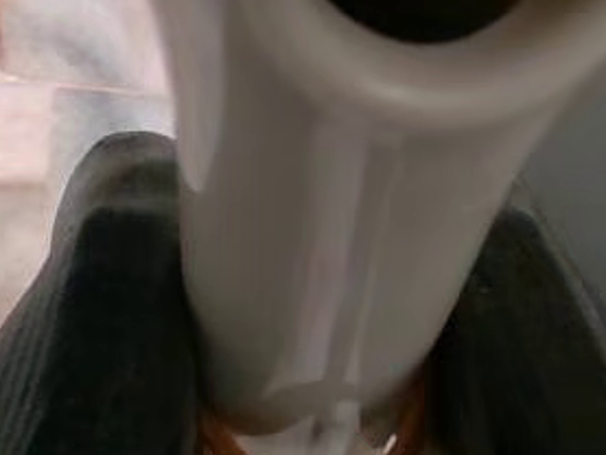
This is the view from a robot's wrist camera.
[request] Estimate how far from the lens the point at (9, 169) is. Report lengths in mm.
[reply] 643 mm, roughly.
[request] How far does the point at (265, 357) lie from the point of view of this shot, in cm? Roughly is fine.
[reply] Looks like 7 cm.
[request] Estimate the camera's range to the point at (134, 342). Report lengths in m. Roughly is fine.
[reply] 0.06 m, roughly.
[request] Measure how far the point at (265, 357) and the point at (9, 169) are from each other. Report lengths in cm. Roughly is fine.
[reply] Looks like 62 cm.
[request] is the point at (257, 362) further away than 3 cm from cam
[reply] yep
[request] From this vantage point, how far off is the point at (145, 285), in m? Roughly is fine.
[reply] It's 0.06 m away.
